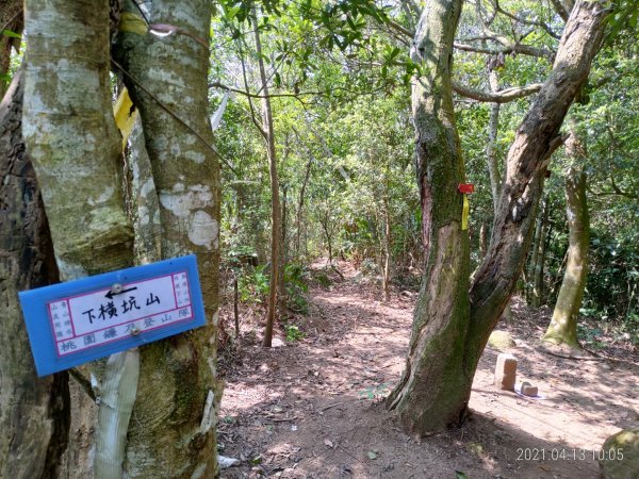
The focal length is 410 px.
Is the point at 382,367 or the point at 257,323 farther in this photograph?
the point at 257,323

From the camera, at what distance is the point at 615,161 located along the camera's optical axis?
5035 millimetres

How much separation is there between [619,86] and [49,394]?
19.5 feet

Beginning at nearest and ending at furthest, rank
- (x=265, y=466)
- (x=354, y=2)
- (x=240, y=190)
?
(x=354, y=2)
(x=265, y=466)
(x=240, y=190)

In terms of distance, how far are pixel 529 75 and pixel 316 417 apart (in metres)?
5.53

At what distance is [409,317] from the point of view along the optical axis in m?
7.13

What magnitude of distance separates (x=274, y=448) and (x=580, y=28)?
394 cm

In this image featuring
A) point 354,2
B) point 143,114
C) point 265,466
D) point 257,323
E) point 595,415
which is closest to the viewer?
point 143,114

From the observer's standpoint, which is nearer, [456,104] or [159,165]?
[159,165]

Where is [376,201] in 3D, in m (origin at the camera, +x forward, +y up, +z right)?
(7.29, 0.68, 1.02)

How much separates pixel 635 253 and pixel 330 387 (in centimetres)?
718

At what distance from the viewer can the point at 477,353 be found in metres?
3.05

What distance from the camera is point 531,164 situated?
9.87ft

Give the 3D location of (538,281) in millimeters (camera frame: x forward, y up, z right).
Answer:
(8586, -887, 4616)

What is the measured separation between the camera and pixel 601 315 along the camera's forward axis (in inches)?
319

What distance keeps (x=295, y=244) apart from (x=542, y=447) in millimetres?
6235

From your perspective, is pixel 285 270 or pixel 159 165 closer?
pixel 159 165

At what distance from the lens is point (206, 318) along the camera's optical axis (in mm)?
1066

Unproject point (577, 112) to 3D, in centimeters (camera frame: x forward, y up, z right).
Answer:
(476, 149, 302)

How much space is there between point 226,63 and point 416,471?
6.78 meters

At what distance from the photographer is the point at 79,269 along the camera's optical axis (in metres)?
0.85

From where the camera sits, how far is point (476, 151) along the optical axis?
7695 mm

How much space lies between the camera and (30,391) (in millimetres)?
983
